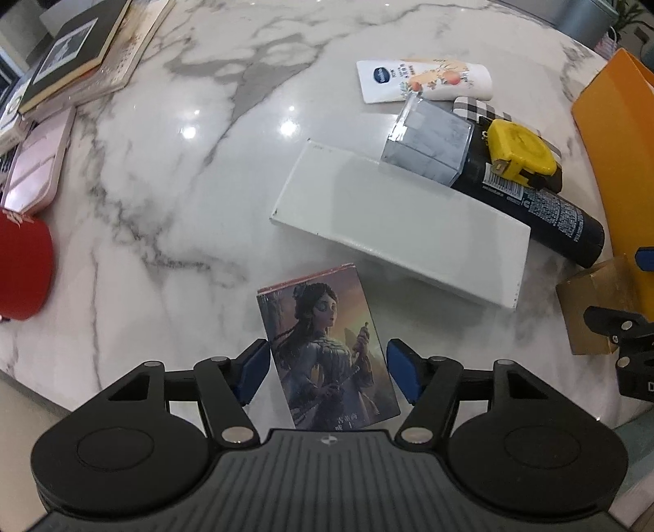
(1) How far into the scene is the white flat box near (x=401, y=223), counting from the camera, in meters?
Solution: 0.167 meters.
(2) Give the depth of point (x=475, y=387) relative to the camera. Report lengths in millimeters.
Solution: 90 millimeters or so.
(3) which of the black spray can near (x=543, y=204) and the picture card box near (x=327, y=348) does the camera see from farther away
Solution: the black spray can
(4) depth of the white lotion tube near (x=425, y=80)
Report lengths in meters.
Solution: Depth: 0.204 meters.
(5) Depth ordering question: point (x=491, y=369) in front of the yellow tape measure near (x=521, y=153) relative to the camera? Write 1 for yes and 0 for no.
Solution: 0
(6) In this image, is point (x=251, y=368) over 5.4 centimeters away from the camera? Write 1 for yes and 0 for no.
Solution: 1
